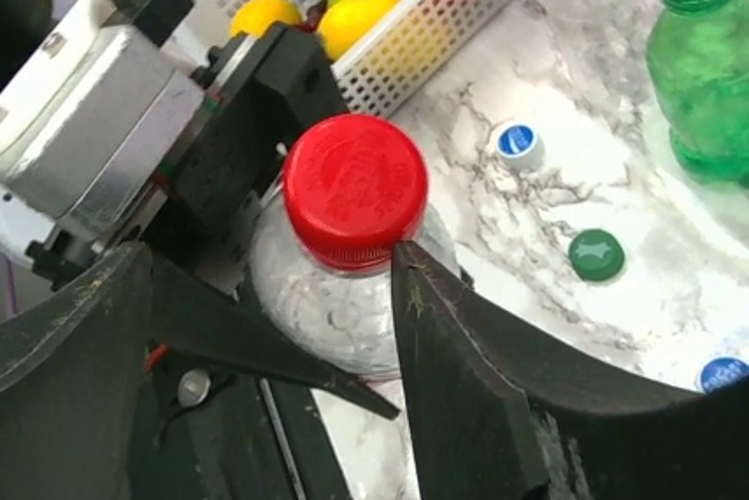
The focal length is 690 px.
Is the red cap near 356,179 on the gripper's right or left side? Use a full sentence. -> Aligning the TCP with the red cap near 356,179 requires a shift to the right.
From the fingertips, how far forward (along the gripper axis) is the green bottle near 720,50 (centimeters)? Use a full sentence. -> The gripper's remaining advance to be level with the green bottle near 720,50 is 16.0 cm.
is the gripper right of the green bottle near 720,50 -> No.
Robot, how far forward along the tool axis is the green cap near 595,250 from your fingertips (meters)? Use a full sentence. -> Looking down the gripper's axis, the fingertips are behind the green cap near 595,250 by 0.141 m.
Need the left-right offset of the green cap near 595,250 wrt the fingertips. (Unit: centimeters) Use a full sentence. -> For the fingers to line up with the green cap near 595,250, the hand should shift 18.3 cm right.
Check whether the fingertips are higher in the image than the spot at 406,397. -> Yes.
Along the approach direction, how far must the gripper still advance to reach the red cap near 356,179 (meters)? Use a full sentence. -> For the fingertips to be even with the red cap near 356,179, the arm must advance 0.011 m.
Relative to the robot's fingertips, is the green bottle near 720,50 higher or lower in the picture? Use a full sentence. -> In the picture, the green bottle near 720,50 appears higher than the robot's fingertips.
